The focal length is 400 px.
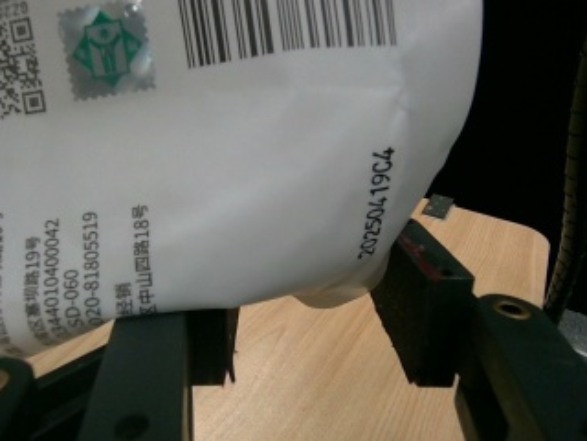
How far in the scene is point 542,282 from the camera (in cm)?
29.5

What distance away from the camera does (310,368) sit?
0.723ft

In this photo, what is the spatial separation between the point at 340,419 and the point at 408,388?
4.3 centimetres

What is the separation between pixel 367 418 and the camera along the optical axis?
198 millimetres

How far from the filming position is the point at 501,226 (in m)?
0.358

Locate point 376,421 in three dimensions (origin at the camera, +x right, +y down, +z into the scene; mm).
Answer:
(40, 98, 196)

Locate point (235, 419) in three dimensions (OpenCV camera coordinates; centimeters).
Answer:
(-2.8, 9.6, 19.1)

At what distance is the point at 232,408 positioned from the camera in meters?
0.195

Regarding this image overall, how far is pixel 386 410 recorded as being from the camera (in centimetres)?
20.2

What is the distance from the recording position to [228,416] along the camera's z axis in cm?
19.1

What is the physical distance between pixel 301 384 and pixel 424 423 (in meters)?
0.062

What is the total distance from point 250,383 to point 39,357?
0.118 m

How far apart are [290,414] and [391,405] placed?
0.052 meters

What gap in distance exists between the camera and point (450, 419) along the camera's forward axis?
0.657 ft

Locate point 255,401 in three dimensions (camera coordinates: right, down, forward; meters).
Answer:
(-0.019, 0.091, 0.200)

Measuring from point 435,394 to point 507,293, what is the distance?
11.1 cm

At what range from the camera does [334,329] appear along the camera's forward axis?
0.247m
